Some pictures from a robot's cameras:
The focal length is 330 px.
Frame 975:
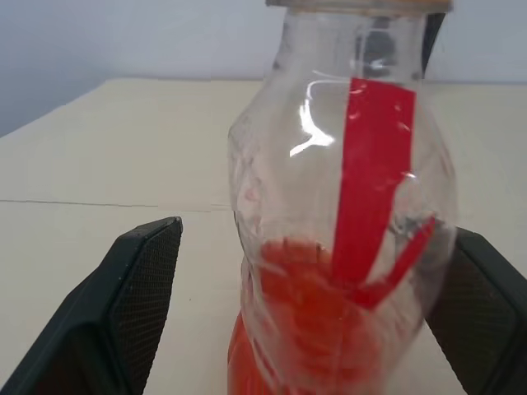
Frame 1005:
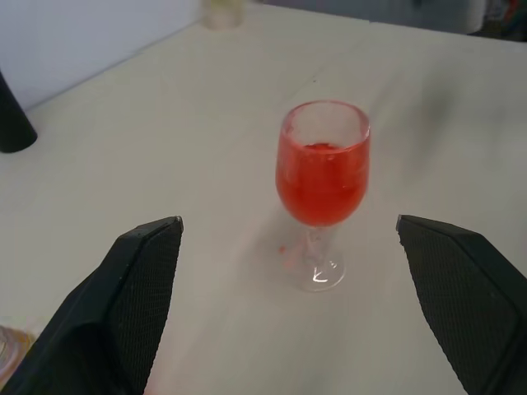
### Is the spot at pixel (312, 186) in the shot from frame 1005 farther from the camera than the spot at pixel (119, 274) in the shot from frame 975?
yes

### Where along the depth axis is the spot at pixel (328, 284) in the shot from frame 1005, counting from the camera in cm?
31.4

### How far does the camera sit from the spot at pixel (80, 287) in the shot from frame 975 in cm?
6.3

